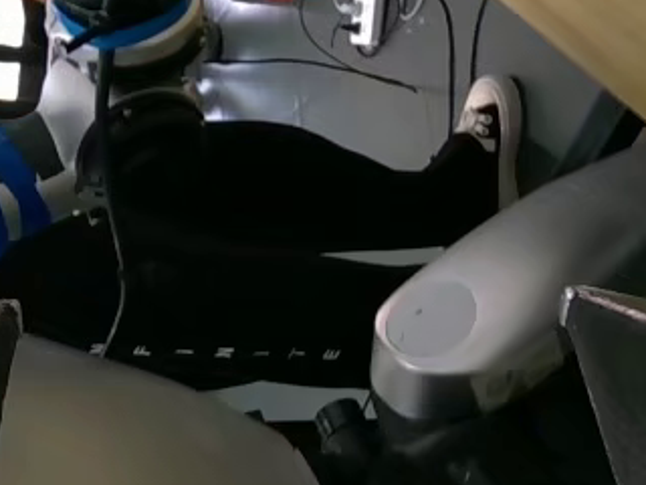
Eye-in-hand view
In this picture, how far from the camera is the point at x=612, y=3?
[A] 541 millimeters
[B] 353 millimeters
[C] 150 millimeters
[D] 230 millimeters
B
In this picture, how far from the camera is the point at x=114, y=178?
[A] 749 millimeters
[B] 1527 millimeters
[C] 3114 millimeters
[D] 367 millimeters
D
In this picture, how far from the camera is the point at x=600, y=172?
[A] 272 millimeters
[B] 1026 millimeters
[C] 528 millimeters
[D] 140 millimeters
C
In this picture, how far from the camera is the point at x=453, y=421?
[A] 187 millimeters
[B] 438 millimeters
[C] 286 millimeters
B
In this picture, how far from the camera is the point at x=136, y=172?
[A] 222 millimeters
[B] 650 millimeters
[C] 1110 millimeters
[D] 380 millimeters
D
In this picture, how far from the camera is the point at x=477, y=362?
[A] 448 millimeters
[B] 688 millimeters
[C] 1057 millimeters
A
